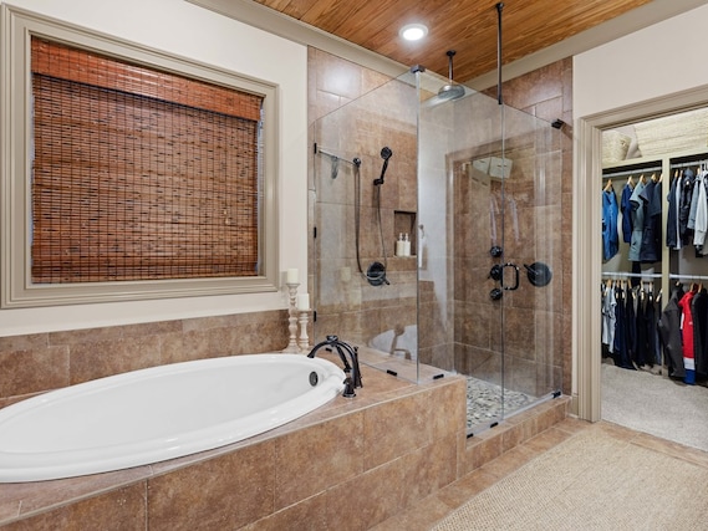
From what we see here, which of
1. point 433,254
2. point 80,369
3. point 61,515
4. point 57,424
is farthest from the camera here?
point 433,254

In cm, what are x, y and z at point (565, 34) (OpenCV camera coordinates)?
(140, -153, 271)

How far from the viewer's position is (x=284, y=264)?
2.62 meters

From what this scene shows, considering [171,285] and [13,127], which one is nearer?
[13,127]

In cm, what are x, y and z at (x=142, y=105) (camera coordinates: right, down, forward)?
(-110, -84, 215)

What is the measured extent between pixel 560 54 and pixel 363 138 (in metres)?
1.53

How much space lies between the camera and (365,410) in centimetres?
167

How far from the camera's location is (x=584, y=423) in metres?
2.72

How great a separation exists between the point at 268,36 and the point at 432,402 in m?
2.31

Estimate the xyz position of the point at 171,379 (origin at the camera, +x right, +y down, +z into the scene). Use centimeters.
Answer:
(-89, 56, 202)

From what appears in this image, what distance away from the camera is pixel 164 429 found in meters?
1.93

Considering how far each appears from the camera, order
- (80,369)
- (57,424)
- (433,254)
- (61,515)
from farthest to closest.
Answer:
(433,254)
(80,369)
(57,424)
(61,515)

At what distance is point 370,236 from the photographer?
268 cm

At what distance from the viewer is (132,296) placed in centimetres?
210

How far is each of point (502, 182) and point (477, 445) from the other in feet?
5.57

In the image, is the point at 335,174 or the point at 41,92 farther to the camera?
the point at 335,174

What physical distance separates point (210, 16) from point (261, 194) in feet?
3.32

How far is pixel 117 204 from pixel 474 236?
6.92 ft

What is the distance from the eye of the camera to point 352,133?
8.79ft

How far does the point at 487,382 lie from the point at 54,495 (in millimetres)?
2466

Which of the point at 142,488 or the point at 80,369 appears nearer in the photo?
the point at 142,488

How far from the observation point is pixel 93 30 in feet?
6.47

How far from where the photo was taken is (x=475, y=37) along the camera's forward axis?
277cm
